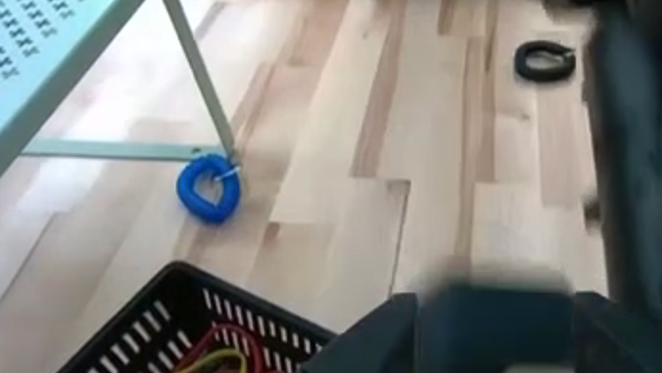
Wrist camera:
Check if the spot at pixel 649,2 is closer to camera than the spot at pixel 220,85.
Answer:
Yes
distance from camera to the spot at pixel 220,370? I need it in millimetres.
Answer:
331
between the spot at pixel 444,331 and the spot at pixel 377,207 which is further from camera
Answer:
spot at pixel 377,207
